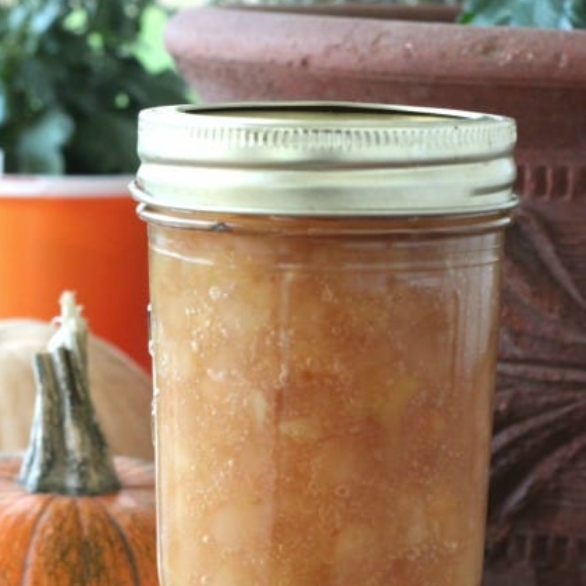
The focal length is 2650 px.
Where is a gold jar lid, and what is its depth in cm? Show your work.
Pixel: (326, 160)
Endpoints: (139, 157), (512, 163)
Span in pixels = sqrt((512 - 139)^2 + (163 - 157)^2) = 373 px
Real span ≈ 6.9 cm
Depth = focal length * real span / span in pixels = 2650 * 6.9 / 373 = 49.0 cm
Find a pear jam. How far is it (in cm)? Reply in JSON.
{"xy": [323, 369], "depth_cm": 49.9}
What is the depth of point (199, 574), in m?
0.52
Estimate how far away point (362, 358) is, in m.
0.50
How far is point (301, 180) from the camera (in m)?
0.49
